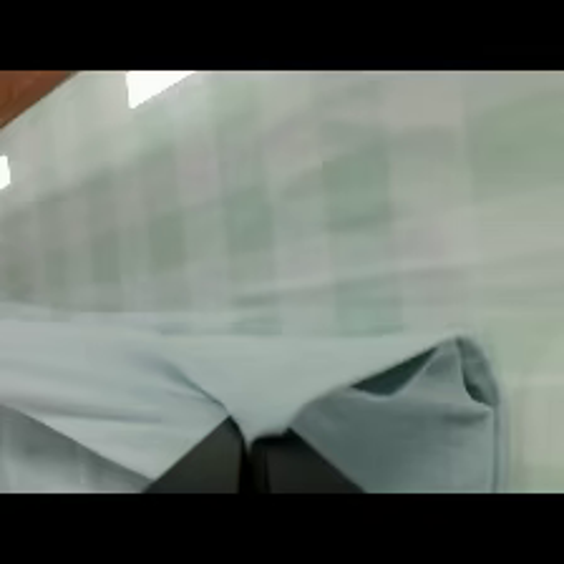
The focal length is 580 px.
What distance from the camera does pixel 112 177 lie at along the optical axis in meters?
0.45

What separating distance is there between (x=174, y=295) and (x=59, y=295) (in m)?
0.16

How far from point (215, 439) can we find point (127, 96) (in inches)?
13.34

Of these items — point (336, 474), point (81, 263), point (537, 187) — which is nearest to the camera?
point (336, 474)

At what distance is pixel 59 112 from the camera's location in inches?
19.46

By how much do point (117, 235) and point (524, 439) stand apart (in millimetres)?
321

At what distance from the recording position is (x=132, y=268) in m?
0.44

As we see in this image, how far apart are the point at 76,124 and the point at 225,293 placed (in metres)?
0.22

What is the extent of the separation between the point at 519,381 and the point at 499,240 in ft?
0.21

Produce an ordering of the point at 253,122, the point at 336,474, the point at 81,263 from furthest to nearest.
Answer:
the point at 81,263 → the point at 253,122 → the point at 336,474

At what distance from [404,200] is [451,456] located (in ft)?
0.41

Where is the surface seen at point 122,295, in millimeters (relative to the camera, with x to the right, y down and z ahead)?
(-97, -14, 457)

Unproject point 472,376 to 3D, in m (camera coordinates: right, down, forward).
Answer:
(0.106, 0.029, 0.269)

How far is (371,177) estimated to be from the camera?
0.976 ft

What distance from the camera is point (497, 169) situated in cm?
25.5

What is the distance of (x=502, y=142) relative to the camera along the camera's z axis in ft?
0.83

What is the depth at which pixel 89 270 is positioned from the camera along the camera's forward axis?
486mm

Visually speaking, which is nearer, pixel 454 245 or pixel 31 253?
pixel 454 245

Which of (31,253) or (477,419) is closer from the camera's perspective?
(477,419)

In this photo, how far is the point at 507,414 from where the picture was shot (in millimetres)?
262

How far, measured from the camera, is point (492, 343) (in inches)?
10.37

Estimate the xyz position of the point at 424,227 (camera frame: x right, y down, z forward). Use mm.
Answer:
(87, -41, 279)
